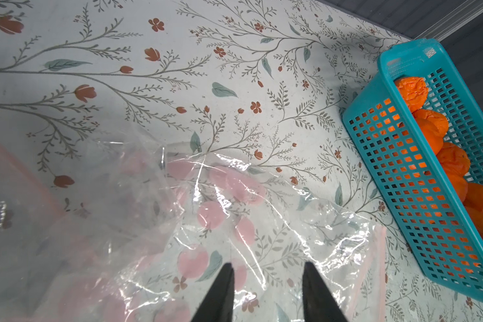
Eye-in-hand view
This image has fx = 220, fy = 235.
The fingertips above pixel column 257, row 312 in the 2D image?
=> yes
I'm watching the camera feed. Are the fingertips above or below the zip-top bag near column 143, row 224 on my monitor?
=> below
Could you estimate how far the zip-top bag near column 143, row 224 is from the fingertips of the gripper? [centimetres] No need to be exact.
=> 14 cm
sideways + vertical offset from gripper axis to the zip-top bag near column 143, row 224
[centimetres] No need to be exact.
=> left by 10 cm, then down by 5 cm
